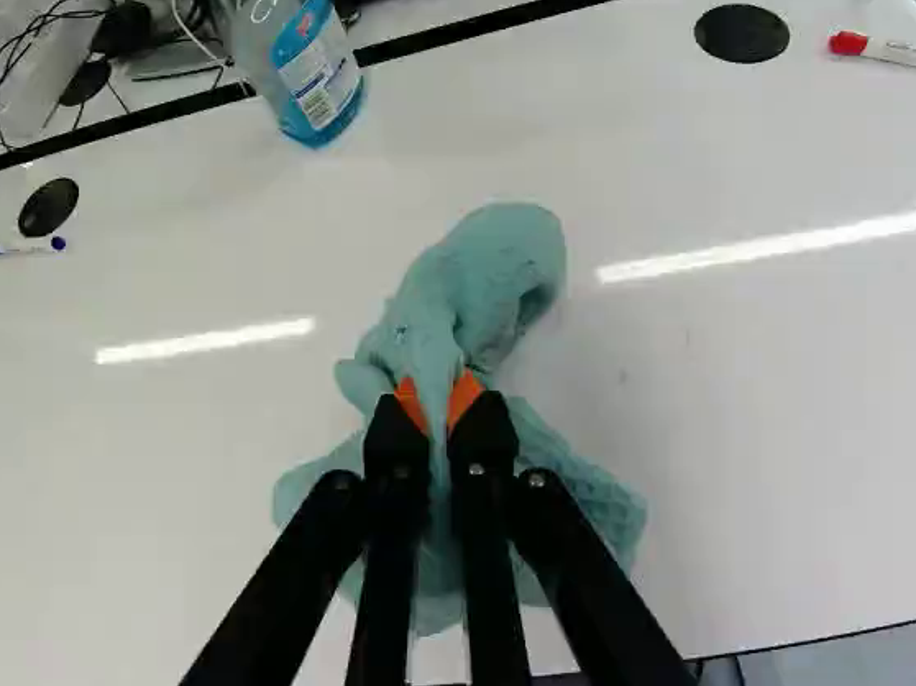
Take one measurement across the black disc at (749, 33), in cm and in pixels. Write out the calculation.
Physical size ≈ 9.1 cm
Edges: (695, 33), (788, 33)
Size in the image = 788 − 695 = 93 px
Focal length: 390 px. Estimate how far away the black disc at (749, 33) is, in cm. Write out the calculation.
Depth = focal length × physical size / size in the image = 390 × 9.1 / 93 = 38.2 cm
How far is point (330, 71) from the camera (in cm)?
39.4
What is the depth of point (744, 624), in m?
0.236
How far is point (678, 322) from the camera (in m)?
0.309
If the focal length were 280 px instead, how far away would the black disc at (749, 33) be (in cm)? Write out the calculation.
Depth = focal length × physical size / size in the image = 280 × 9.1 / 93 = 27.4 cm
